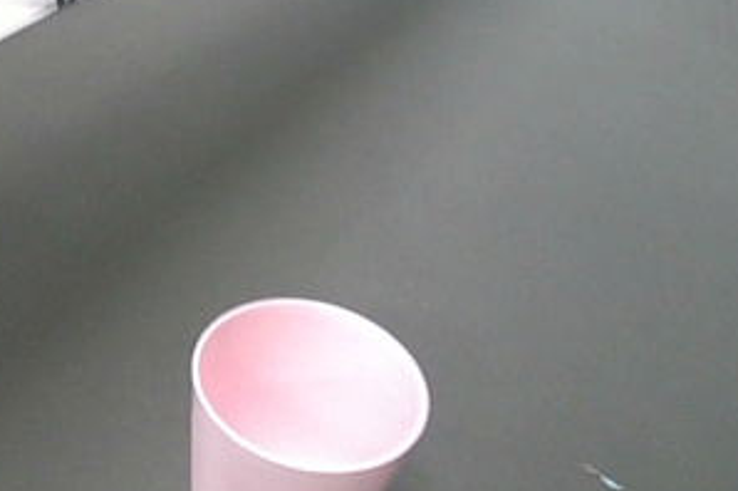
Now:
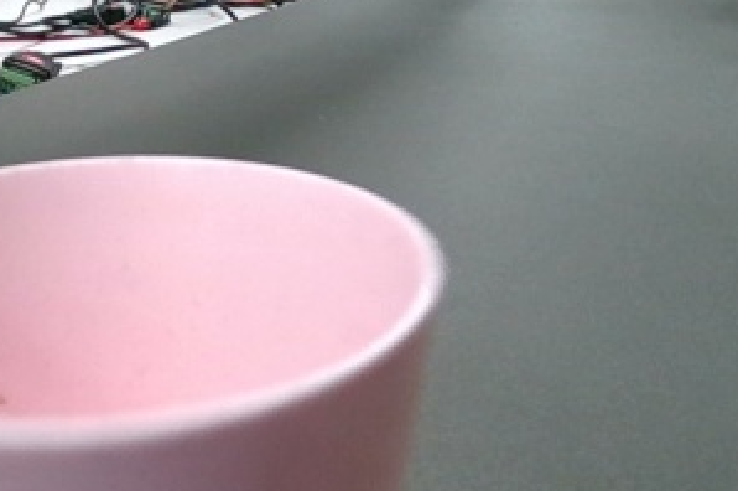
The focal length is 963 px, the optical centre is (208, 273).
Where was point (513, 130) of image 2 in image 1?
[513, 102]
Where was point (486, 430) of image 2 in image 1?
[434, 381]
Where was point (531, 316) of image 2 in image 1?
[478, 300]
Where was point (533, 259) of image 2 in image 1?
[491, 250]
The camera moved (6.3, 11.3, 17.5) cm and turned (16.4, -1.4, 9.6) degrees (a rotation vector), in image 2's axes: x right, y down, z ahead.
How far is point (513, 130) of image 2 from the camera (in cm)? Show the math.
Same point in image 1: (513, 102)
Lens distortion: small
Without the rotation = (513, 102) rotated by (-16.4, 1.4, -9.6) degrees = (524, 328)
Disparity in y = 328 - 130 = 198 px
Pixels from centre = 328 - 273 = 55 px
Depth = (focal length · move down - pixels from centre · move ahead) / disparity = (963 · 11.3 - 55 · 17.5) / 198 = (10881.9 - 962.5) / 198 = 9919.4 / 198 = 50.1 cm
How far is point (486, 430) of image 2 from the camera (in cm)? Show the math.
Same point in image 1: (434, 381)
Lens distortion: small
Without the rotation = (434, 381) rotated by (-16.4, 1.4, -9.6) degrees = (517, 632)
Disparity in y = 632 - 430 = 202 px
Pixels from centre = 632 - 273 = 359 px
Depth = (focal length · move down - pixels from centre · move ahead) / disparity = (963 · 11.3 - 359 · 17.5) / 202 = (10881.9 - 6282.5) / 202 = 4599.4 / 202 = 22.8 cm
